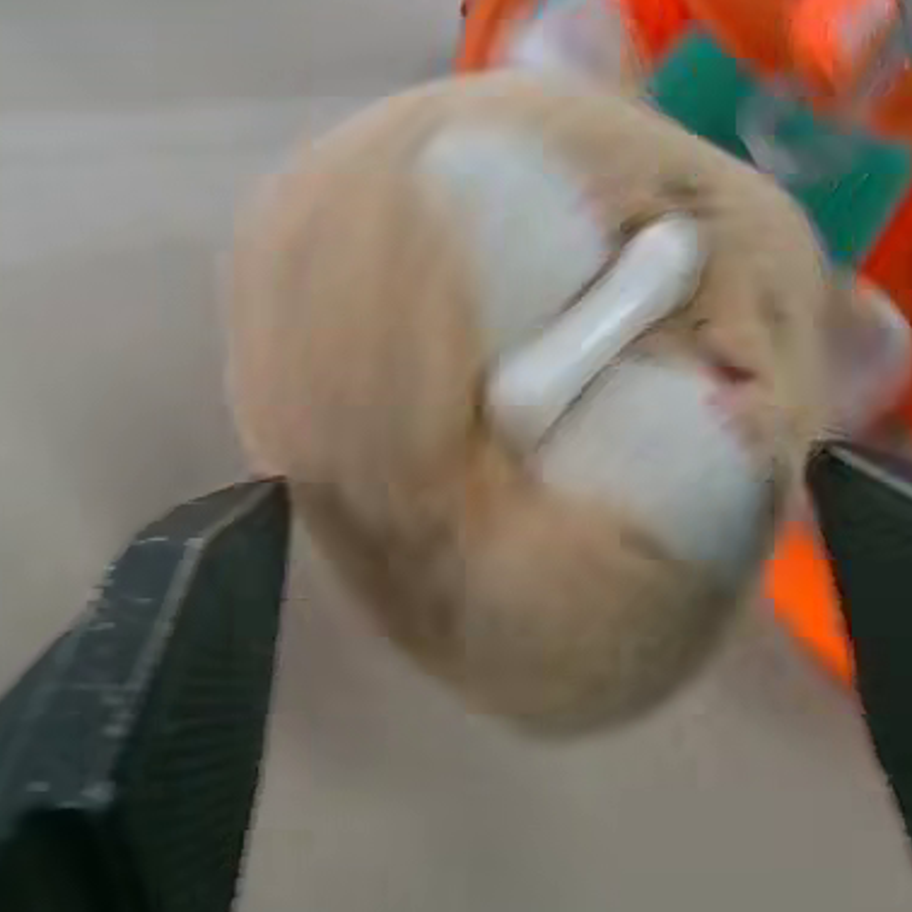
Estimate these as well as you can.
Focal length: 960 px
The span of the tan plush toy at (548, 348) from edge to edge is 2.6 in.
